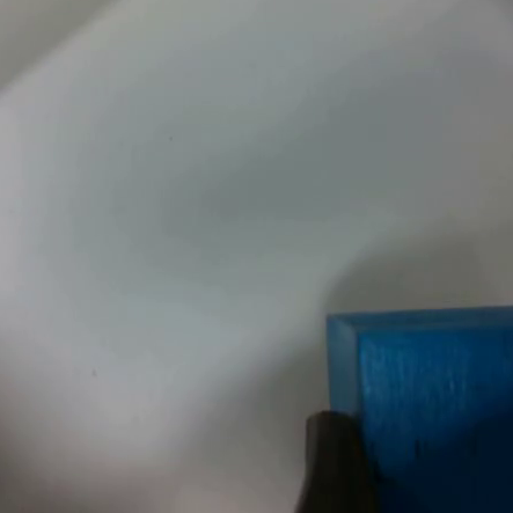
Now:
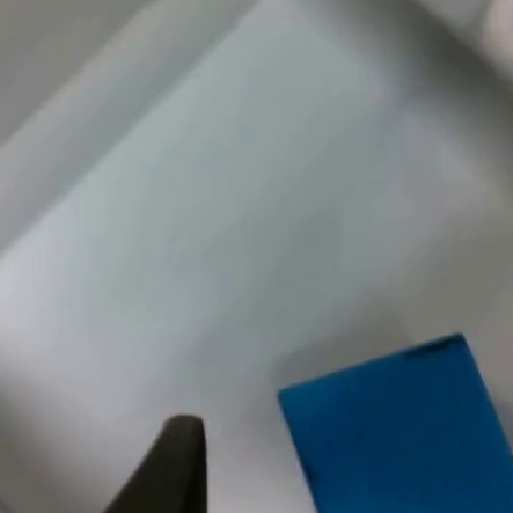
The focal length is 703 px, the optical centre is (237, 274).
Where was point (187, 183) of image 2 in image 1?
[195, 82]
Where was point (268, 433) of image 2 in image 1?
[277, 410]
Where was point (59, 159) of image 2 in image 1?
[31, 34]
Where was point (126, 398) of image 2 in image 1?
[96, 350]
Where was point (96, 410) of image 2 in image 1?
[55, 362]
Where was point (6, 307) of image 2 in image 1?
out of view
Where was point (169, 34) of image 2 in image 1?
out of view
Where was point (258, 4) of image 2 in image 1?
out of view
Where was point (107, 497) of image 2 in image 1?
[59, 477]
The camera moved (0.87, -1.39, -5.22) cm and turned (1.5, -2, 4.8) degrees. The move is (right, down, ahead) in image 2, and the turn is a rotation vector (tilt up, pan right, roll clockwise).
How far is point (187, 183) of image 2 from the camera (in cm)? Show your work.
Match in image 1: (195, 82)
Lens distortion: small
Without the rotation = (195, 82) rotated by (-1.5, 2, -4.8) degrees = (205, 105)
Shift in y = 105 - 183 = -78 px
Pixels from centre = 105 - 274 = -169 px
Depth = (focal length * move down - pixels from centre * move ahead) / shift = (703 * (-1.39) - (-169) * (-5.22)) / (-78) = (-977.17 - 882.18) / (-78) = -1859.35 / (-78) = 23.8 cm
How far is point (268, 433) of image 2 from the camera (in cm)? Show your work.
Match in image 1: (277, 410)
Lens distortion: small
Without the rotation = (277, 410) rotated by (-1.5, 2, -4.8) degrees = (314, 425)
Shift in x = 314 - 268 = 46 px
Pixels from centre = 314 - 237 = 77 px
Depth = (focal length * move right - pixels from centre * move ahead) / shift = (703 * 0.87 - 77 * (-5.22)) / 46 = (611.61 - (-401.94)) / 46 = 1013.55 / 46 = 22.0 cm
